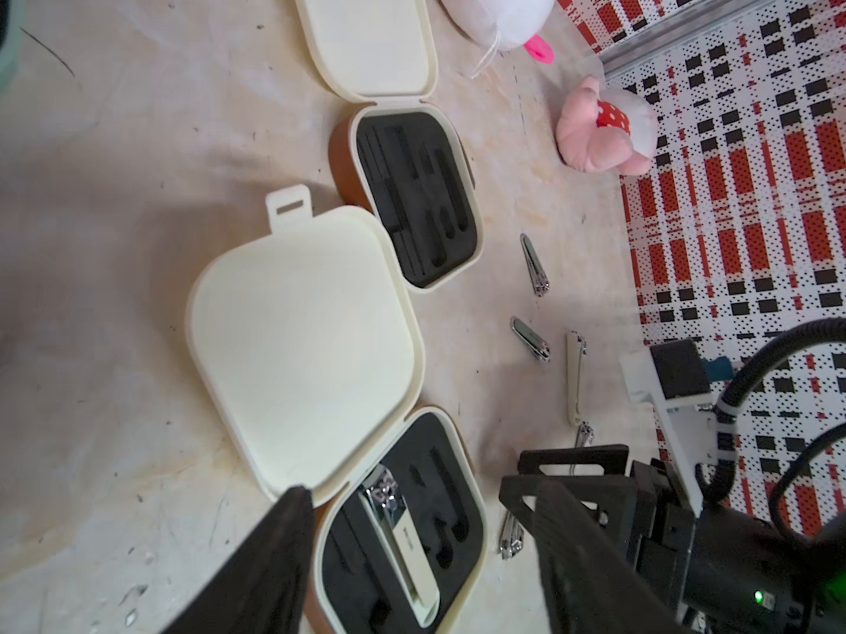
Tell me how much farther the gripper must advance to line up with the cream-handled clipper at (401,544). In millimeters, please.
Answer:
58 millimeters.
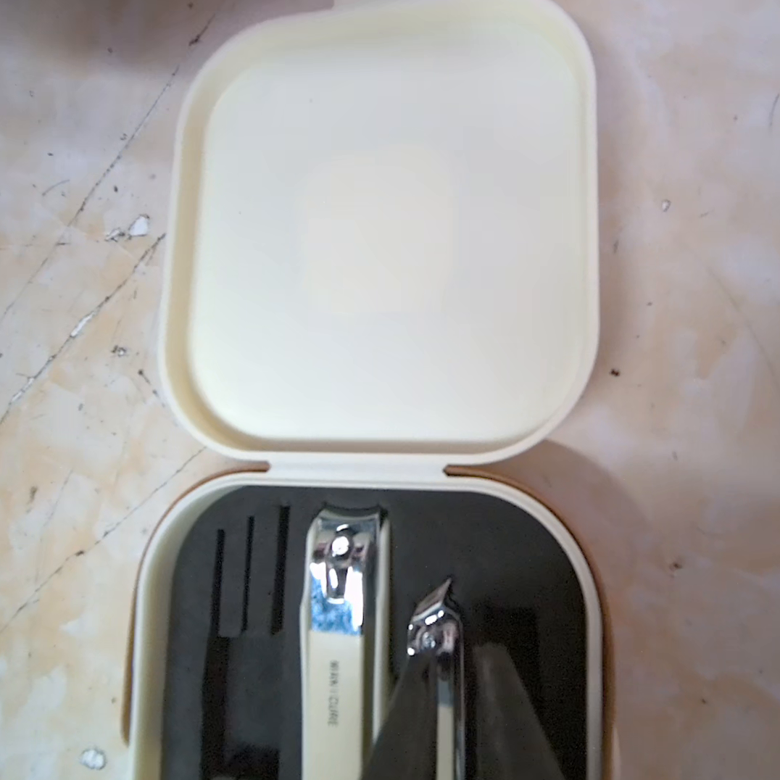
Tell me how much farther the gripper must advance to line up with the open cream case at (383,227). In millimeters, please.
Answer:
80 millimeters.
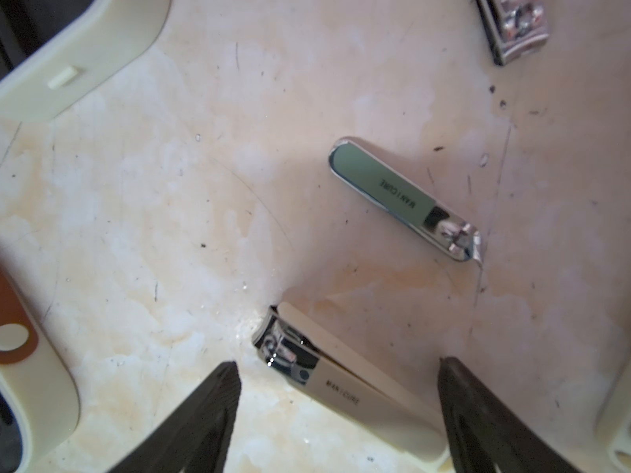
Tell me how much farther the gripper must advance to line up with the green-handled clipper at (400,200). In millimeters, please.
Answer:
23 millimeters.
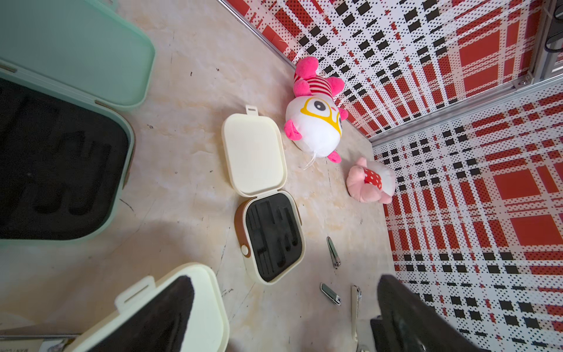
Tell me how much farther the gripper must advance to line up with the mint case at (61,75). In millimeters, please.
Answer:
114 millimeters.
